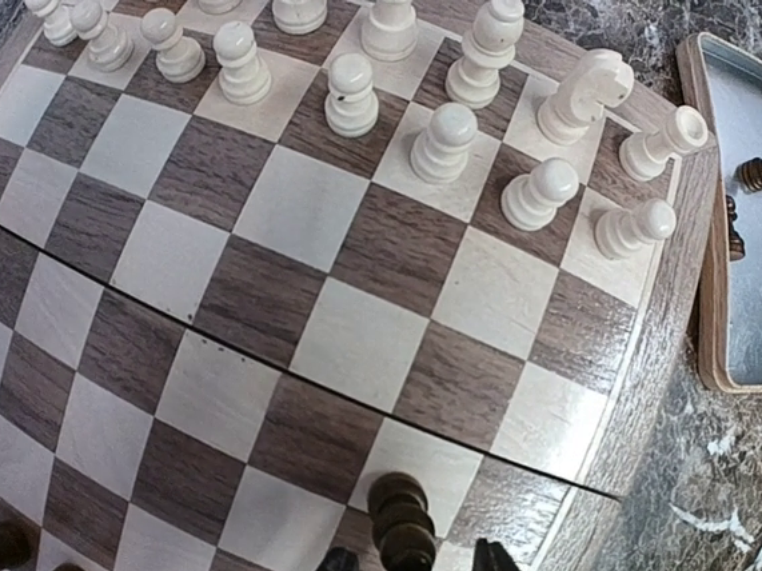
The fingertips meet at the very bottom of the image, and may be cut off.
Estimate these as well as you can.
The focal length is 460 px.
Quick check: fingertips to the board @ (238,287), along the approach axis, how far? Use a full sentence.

Along where the gripper points, the separation between its tips and the board @ (238,287) is 5.2 centimeters.

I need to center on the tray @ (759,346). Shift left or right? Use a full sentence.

Measured against the claw, the tray @ (759,346) lies right.

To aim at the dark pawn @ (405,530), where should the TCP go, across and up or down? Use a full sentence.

Aiming the tool tip at the dark pawn @ (405,530) without moving forward requires 0.3 centimeters to the left and 0.9 centimeters up.

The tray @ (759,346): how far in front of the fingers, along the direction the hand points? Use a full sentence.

In the gripper's forward direction, the gap from the tips to the tray @ (759,346) measures 8.7 centimeters.

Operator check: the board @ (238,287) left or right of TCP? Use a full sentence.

In this image, the board @ (238,287) sits on the gripper's left.

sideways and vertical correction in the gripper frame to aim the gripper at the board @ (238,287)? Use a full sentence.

The alignment correction needed for the board @ (238,287) in the gripper frame is 4.9 centimeters to the left and 4.6 centimeters up.

